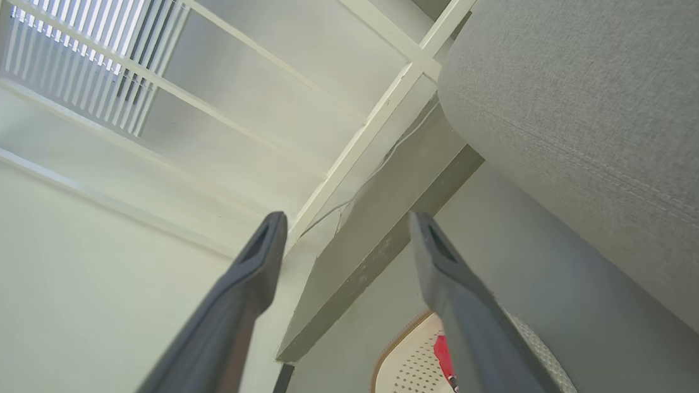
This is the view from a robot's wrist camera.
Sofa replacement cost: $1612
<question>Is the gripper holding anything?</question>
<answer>No, it's empty.</answer>
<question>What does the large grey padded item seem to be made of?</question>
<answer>It seems to be covered in woven fabric.</answer>
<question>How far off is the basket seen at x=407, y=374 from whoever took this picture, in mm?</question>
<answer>Somewhere near 546 mm.</answer>
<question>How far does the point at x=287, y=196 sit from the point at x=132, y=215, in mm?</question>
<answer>Just about 493 mm.</answer>
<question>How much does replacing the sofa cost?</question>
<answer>Replacing the sofa costs $1612.</answer>
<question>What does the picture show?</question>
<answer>A tilted view past two gripper fingers shows a grey cushioned piece of furniture, a white-framed partition, and a perforated light-coloured container with something red in it on a grey floor.</answer>
